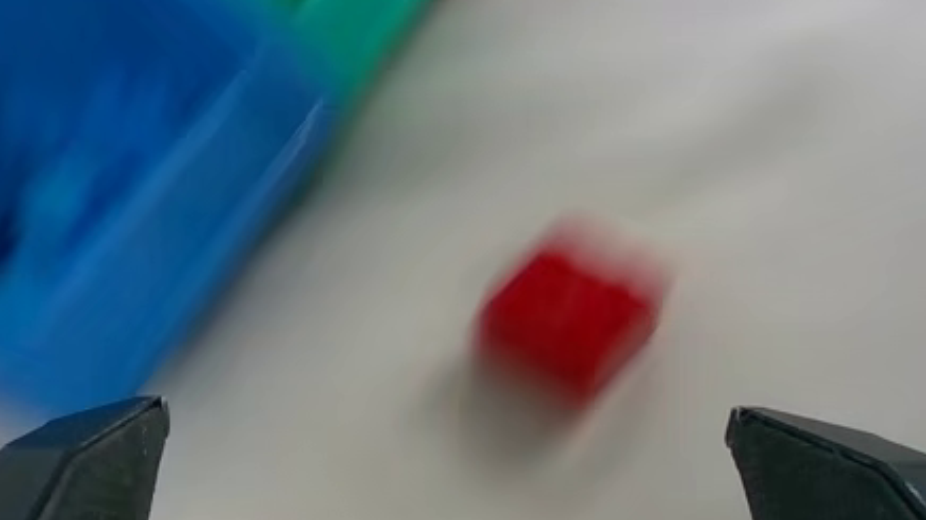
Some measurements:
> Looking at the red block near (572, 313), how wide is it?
About 3.5cm.
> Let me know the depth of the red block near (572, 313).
About 19.0cm.
